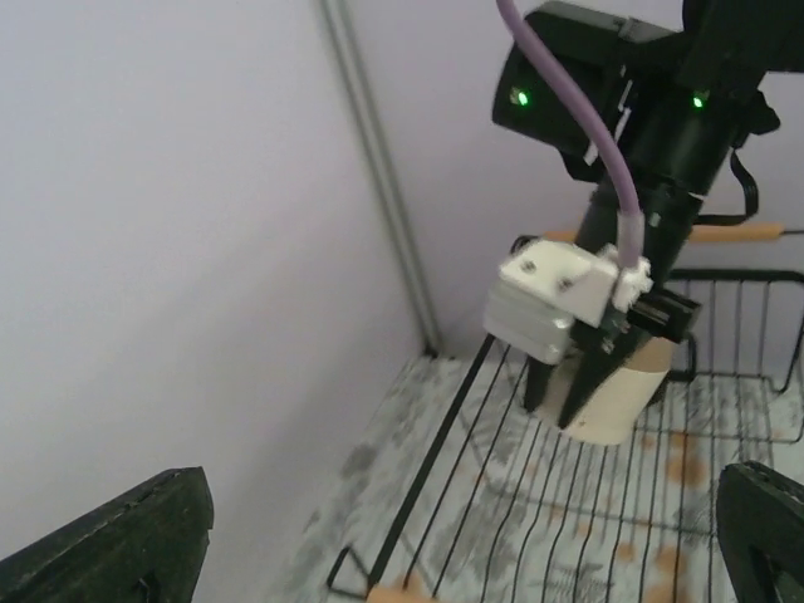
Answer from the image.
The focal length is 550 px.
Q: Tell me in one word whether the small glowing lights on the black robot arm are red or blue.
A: Green
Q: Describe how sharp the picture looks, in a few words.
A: Somewhat blurry and soft
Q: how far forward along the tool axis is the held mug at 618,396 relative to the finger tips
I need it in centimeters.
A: 20.4 cm
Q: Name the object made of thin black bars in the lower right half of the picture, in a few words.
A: A black wire rack
